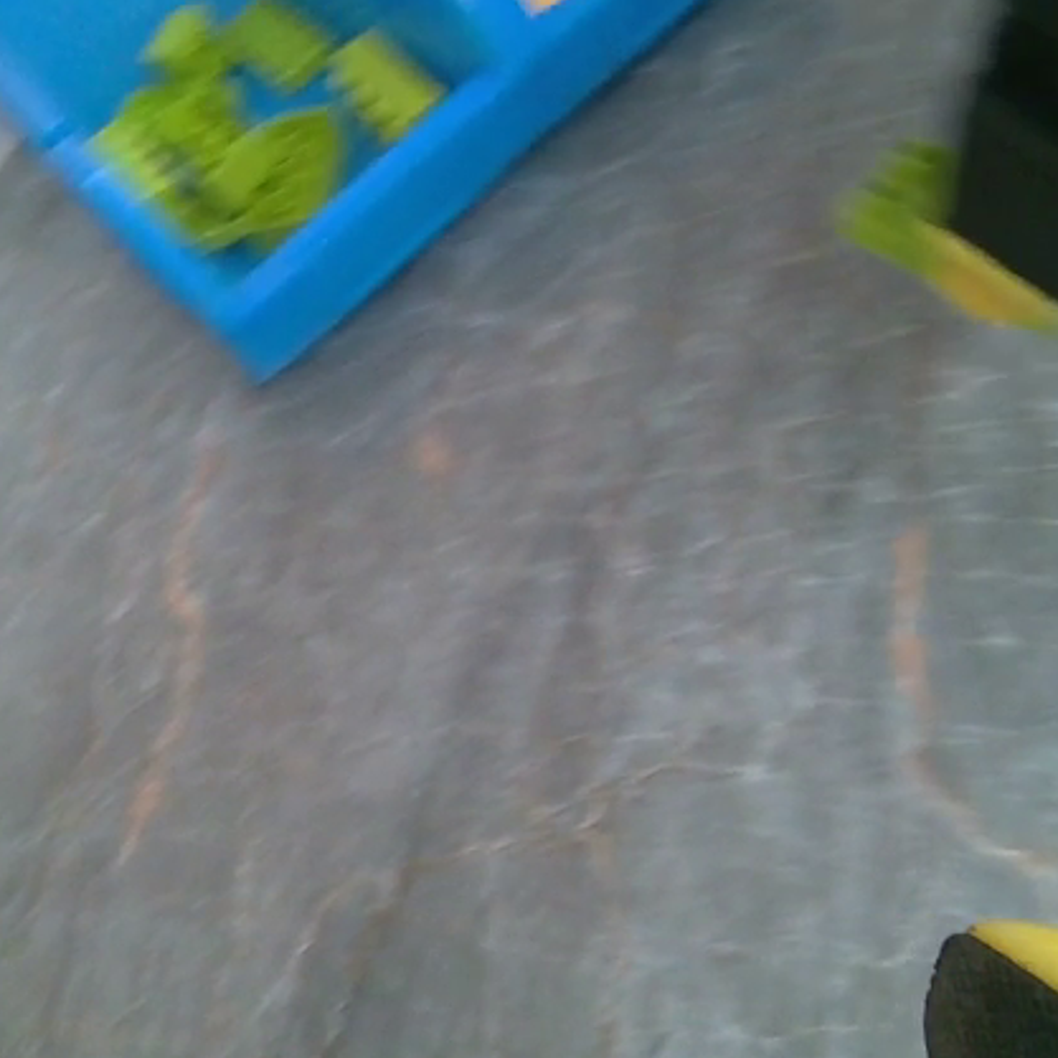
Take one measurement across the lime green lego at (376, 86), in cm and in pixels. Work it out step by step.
Real size ~ 3.1 cm
Opposite edges: (353, 110), (407, 56)
Apparent size = sqrt((407 - 353)**2 + (110 - 56)**2) = 76 px
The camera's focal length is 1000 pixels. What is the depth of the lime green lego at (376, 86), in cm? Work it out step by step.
Depth = focal length * real size / apparent size = 1000 * 3.1 / 76 = 40.8 cm
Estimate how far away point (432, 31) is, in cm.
38.2
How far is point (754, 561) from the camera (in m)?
0.32
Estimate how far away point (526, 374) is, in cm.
37.7
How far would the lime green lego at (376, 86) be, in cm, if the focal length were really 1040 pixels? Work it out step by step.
Depth = focal length * real size / apparent size = 1040 * 3.1 / 76 = 42.4 cm
